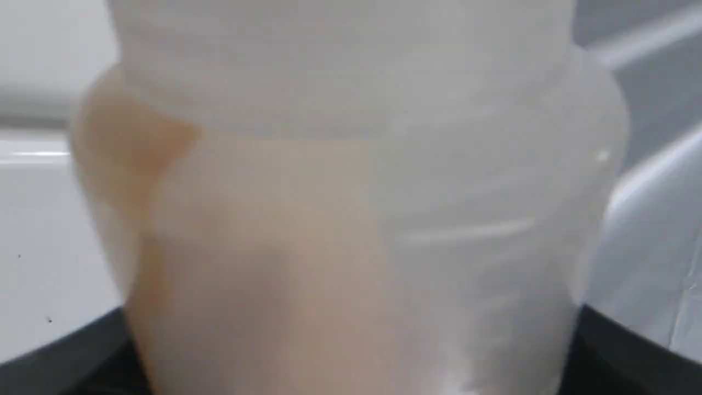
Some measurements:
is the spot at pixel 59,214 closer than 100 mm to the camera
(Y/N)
N
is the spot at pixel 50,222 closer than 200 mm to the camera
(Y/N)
N
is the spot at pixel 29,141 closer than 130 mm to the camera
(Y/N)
N
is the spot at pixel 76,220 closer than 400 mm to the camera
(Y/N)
Y
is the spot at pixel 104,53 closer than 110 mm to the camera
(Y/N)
N
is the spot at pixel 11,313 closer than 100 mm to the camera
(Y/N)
N
